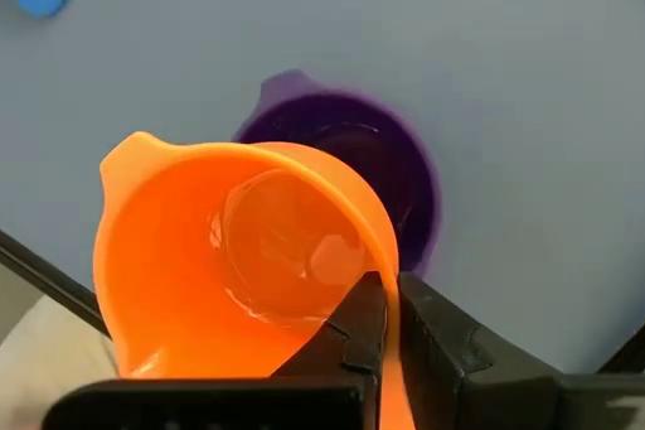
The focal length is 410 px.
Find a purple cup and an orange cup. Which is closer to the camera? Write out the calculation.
Purple cup: pixel (392, 159), depth: about 20.9 cm
Orange cup: pixel (237, 252), depth: about 13.6 cm
Compare the depths: 13.6 < 20.9
Answer: orange cup
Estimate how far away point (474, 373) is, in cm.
5.9
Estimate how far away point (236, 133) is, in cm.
22.6
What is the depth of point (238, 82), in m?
0.218
